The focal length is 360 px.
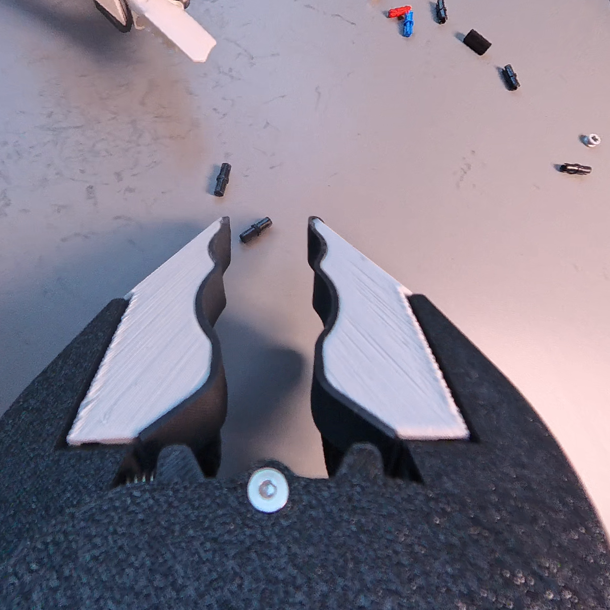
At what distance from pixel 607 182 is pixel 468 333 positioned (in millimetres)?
141

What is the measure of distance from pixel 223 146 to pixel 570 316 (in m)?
0.195

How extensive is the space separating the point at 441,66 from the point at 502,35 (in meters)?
0.060

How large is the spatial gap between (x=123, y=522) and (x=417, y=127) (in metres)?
0.216

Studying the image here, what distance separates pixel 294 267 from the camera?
166mm

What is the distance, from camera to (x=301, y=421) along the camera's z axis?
154 mm

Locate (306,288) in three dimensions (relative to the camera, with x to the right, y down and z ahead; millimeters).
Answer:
(0, -9, 165)

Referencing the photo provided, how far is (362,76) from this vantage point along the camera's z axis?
0.197 m

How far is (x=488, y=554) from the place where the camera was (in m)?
0.053

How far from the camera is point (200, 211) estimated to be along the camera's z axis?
159mm

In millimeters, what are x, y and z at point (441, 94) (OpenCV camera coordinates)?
(80, -127, 208)

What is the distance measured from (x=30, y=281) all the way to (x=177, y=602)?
14.0 centimetres

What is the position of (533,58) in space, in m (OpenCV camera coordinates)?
(0.149, -0.164, 0.232)

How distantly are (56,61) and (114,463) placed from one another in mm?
196

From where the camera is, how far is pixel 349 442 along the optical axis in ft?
0.254

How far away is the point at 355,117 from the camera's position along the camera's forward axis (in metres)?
0.190

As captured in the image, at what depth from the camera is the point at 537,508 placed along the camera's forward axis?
6.2 cm

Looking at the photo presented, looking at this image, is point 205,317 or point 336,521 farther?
point 205,317

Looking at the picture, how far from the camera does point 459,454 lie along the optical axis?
0.219ft
